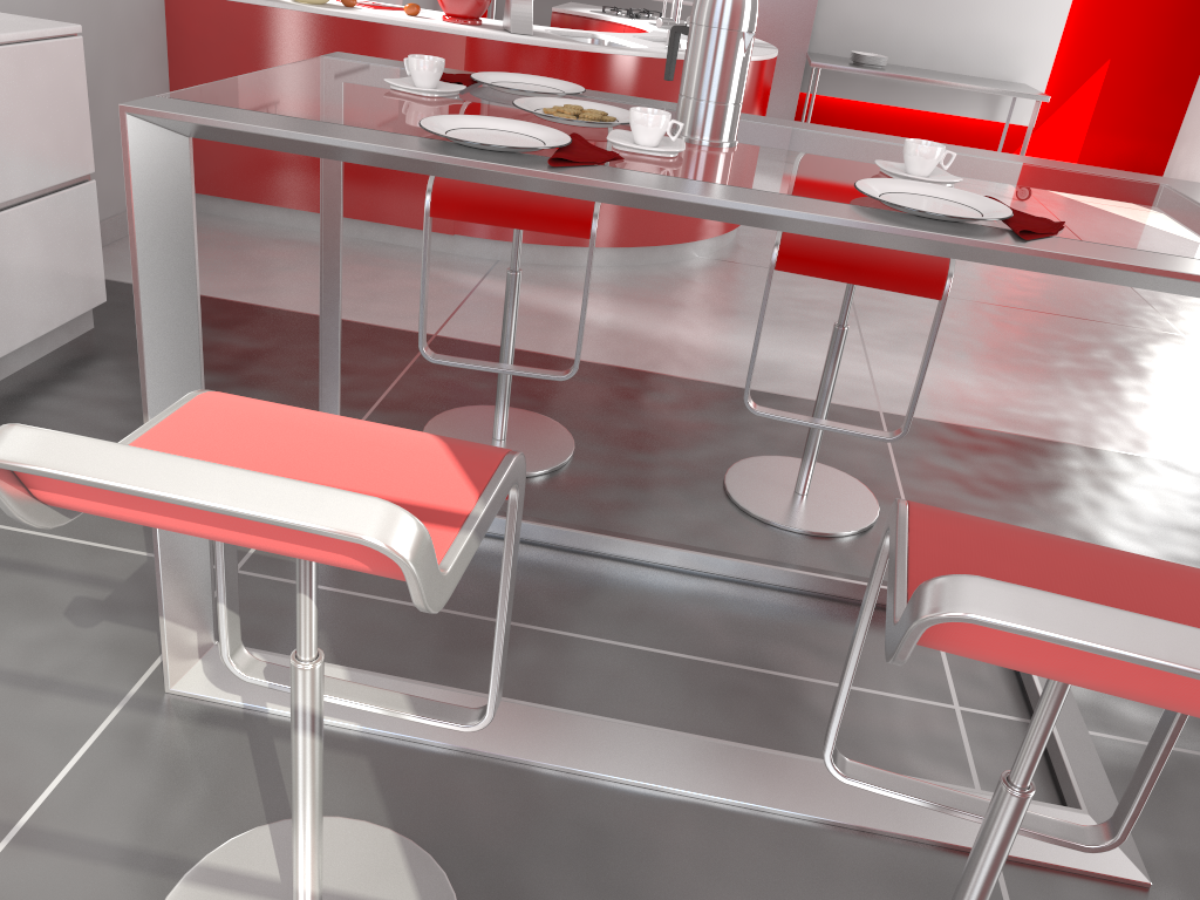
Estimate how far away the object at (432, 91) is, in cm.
178.6
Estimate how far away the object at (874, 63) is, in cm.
705.2
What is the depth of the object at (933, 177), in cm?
162.8
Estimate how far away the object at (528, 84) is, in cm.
194.2
